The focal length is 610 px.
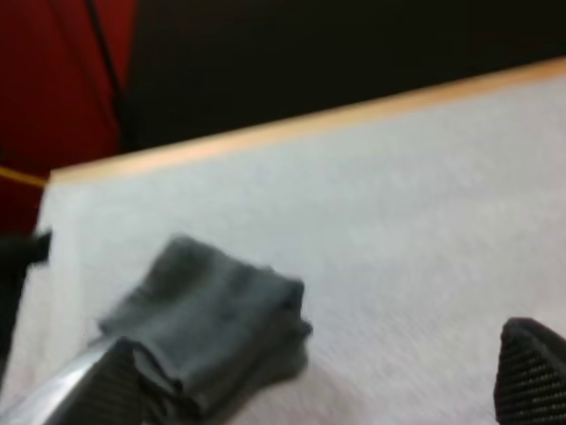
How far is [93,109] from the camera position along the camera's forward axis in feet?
4.54

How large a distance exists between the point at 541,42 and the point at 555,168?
733mm

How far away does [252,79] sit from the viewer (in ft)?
4.50

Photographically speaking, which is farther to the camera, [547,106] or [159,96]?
[159,96]

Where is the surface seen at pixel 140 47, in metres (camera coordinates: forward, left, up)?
(1.328, 0.309, 0.357)

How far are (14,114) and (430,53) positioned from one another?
935 millimetres

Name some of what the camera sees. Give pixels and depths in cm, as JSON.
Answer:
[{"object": "towel", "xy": [207, 329], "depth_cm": 51.6}]

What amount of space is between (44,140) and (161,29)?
14.89 inches

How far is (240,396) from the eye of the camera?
496 mm

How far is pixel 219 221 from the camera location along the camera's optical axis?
2.465 ft

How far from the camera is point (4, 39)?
4.182 feet

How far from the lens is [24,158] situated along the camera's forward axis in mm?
1427

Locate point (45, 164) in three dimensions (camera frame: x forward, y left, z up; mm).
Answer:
(1441, 557, 113)

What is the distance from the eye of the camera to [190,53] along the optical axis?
134.1 centimetres

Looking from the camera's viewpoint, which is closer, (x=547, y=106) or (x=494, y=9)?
(x=547, y=106)

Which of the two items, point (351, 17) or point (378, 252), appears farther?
point (351, 17)

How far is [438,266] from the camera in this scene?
2.059ft

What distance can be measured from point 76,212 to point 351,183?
367 millimetres
